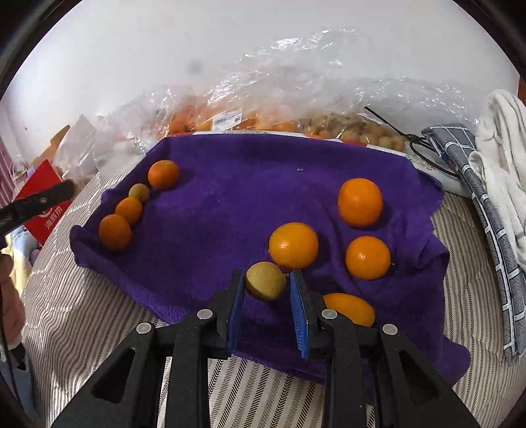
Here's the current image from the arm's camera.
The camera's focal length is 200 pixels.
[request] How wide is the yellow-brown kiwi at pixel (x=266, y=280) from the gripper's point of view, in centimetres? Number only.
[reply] 2.4
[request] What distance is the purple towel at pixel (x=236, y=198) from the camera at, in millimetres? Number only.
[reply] 205
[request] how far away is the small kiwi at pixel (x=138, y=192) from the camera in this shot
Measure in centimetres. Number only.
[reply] 20.6
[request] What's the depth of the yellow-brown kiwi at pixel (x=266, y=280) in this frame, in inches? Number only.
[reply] 4.4
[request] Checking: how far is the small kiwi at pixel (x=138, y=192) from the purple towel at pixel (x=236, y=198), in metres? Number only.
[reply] 0.123
